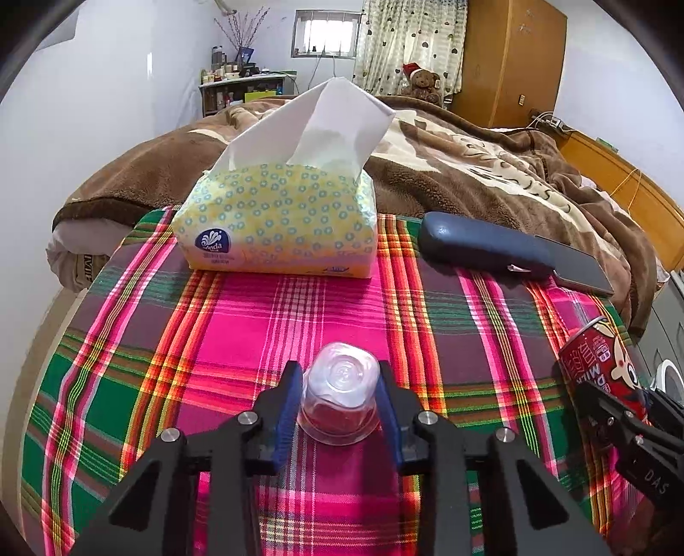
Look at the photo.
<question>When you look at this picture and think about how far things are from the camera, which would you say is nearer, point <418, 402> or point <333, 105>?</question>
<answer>point <418, 402></answer>
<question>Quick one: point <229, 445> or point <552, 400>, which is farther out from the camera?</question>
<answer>point <552, 400></answer>
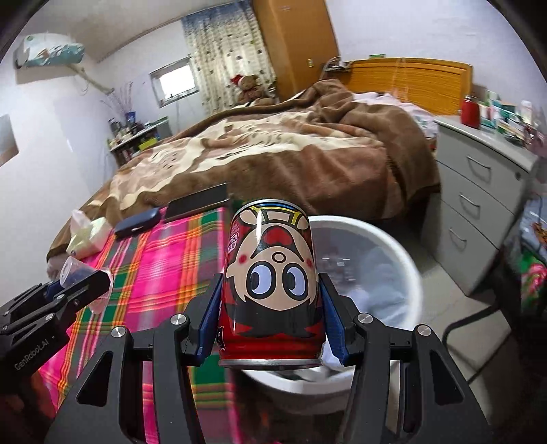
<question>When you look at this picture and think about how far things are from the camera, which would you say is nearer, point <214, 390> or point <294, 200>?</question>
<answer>point <214, 390></answer>
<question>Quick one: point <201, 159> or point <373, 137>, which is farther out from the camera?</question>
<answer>point <201, 159></answer>
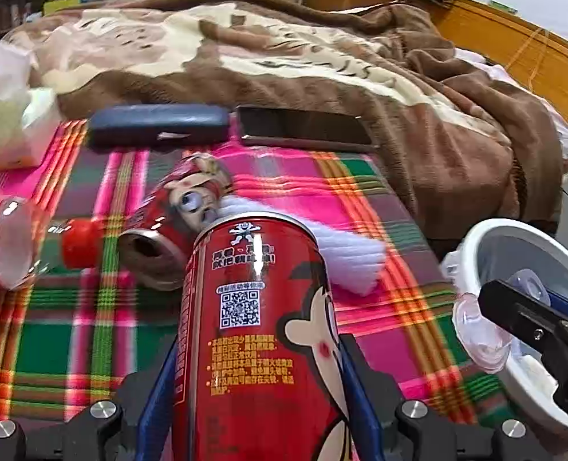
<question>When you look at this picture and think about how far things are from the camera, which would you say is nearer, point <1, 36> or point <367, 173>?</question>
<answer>point <367, 173></answer>
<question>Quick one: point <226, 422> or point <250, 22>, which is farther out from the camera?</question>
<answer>point <250, 22></answer>
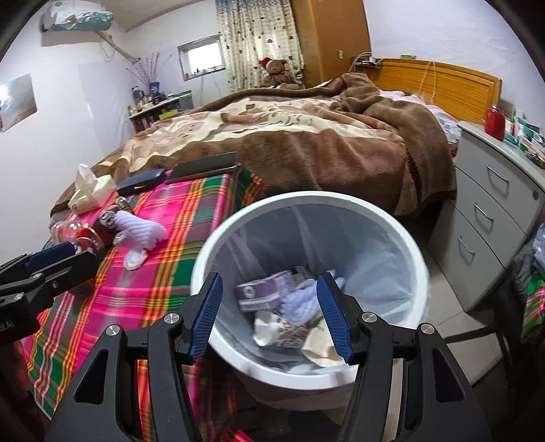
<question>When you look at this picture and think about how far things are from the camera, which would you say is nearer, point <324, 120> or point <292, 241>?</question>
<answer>point <292, 241></answer>
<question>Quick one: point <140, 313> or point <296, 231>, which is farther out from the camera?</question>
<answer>point <296, 231></answer>
